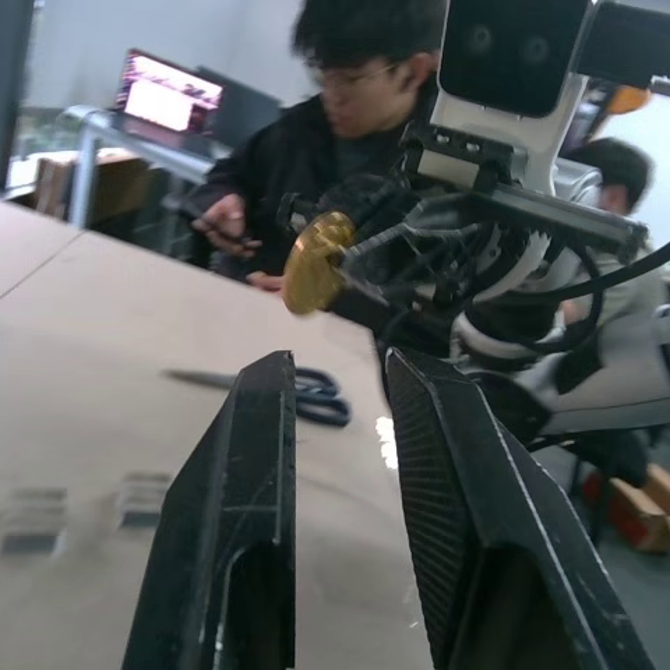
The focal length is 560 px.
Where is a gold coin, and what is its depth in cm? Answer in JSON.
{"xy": [313, 282], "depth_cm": 15.8}
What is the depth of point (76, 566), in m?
0.279
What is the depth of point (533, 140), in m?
0.176
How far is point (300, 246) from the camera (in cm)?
15.9
